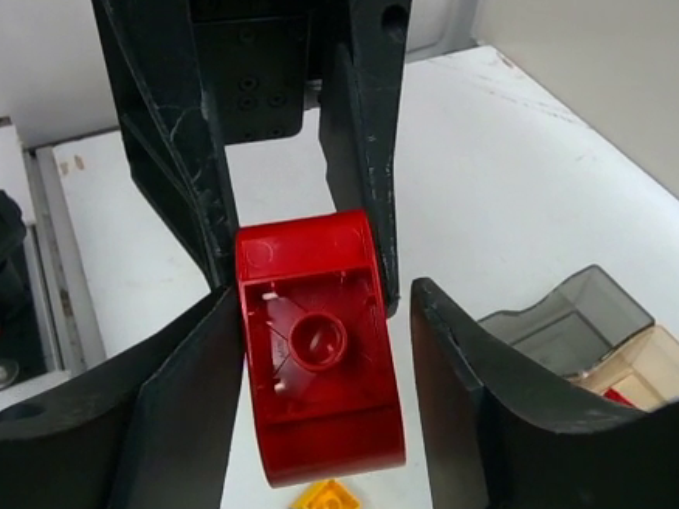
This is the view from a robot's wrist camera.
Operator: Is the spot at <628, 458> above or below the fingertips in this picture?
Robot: below
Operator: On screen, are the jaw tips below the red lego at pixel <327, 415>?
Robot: no
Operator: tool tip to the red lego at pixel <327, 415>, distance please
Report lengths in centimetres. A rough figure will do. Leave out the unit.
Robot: 3
